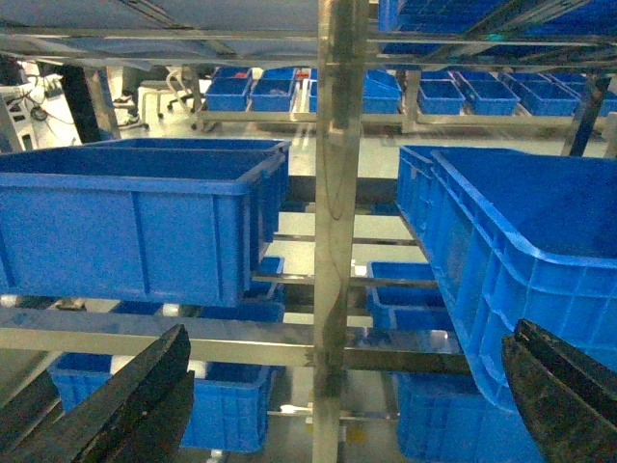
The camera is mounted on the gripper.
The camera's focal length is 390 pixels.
- I want to know the distance between the gripper fingertips and the crate at (x=145, y=218).
- 43.9 centimetres
